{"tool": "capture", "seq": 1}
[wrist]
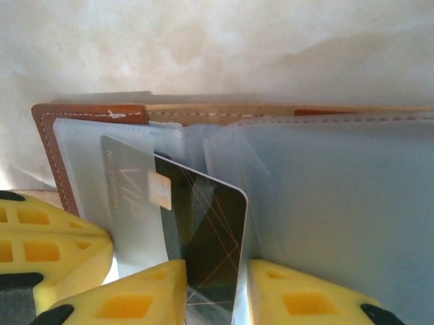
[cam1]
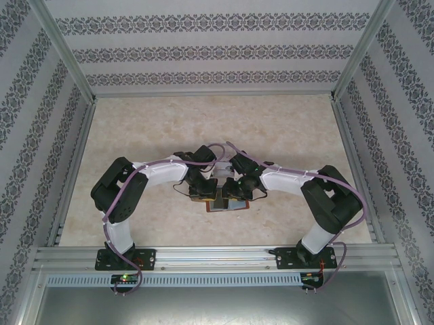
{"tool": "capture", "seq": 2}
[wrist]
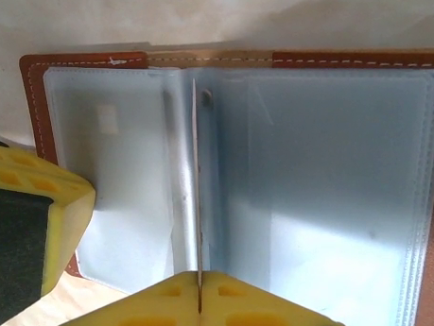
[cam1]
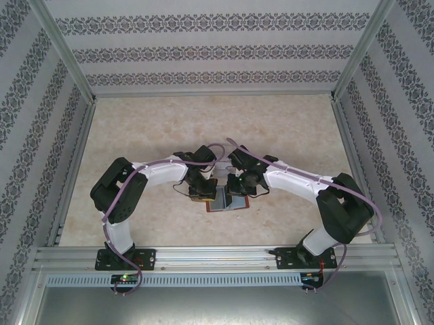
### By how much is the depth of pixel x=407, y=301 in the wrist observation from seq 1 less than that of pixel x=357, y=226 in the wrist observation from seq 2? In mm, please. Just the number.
42

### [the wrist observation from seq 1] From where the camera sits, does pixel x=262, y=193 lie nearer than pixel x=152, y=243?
Yes

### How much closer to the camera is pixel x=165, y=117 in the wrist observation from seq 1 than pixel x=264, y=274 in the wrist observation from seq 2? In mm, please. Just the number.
44

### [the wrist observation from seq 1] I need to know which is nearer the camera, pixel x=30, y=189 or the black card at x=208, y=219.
black card at x=208, y=219

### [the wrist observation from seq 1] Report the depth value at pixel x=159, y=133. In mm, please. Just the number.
84

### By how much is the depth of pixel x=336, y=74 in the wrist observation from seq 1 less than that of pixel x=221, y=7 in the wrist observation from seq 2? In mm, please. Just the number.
50

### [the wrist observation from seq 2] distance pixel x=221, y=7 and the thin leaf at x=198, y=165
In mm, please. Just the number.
50

